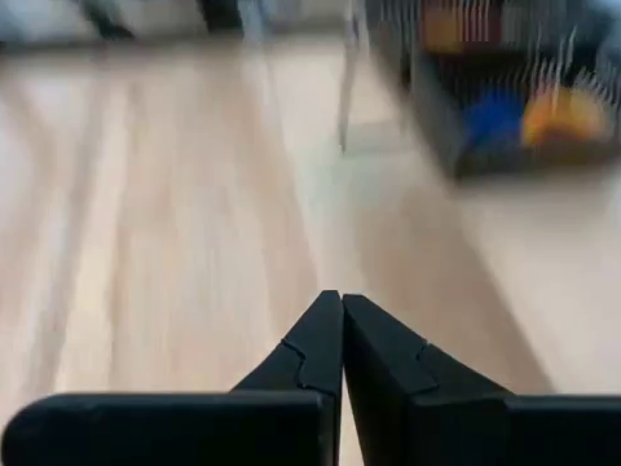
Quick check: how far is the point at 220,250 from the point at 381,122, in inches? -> That's roughly 11.1 in.
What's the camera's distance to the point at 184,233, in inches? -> Depth: 17.2 in.
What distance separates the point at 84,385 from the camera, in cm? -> Approximately 33.5 cm.
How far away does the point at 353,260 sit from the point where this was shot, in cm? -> The camera is 42.1 cm from the point at 353,260.
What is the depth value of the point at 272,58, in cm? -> About 64.8 cm.
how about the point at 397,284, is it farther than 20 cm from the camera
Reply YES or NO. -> YES
